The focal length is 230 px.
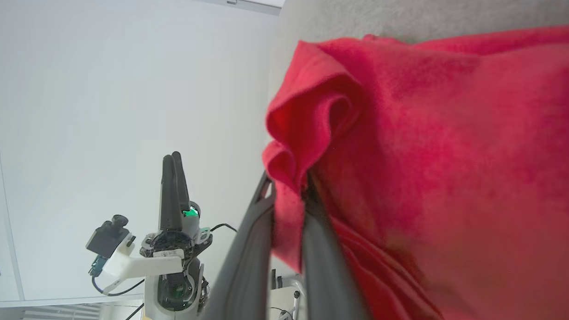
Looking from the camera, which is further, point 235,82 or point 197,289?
point 235,82

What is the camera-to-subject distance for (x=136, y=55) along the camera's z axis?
2.205 ft

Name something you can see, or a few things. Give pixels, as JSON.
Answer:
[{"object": "garment", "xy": [428, 131]}]

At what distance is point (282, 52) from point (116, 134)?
558 millimetres

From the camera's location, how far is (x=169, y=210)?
0.26m

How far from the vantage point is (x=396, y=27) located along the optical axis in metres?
0.18

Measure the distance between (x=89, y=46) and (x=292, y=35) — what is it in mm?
623

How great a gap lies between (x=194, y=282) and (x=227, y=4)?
35.91 inches

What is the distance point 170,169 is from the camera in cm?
26.9

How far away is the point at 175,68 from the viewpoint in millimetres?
708

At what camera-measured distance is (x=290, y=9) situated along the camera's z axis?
462 millimetres

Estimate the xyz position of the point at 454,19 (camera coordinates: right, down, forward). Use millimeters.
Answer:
(104, -87, 133)

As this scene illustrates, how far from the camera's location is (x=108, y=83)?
0.65 metres

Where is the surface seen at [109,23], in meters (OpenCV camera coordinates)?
(-0.529, -0.412, 0.649)

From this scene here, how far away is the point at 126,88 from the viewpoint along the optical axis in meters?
0.67

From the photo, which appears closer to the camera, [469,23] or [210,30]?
[469,23]

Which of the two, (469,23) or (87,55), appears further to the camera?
(87,55)

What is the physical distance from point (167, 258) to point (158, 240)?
0.03 m
